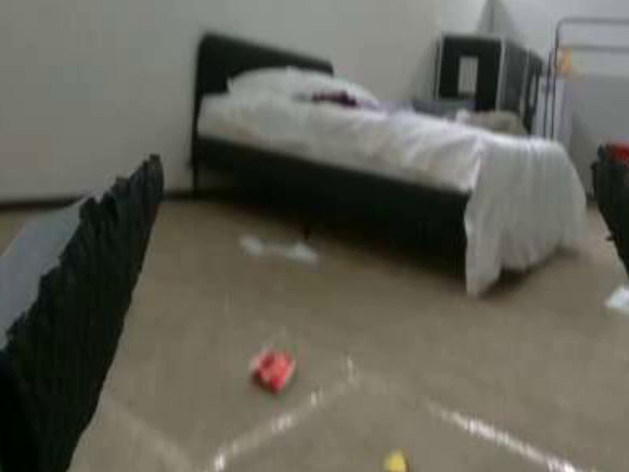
depth diff the point at 295,171 - the point at 273,426 - 1.74 m
the point at 471,138 observed depth - 2.32 m
which nearer the point at 538,317 vs the point at 419,66 - The point at 538,317
the point at 337,285 depth (from camera) - 2.22 m
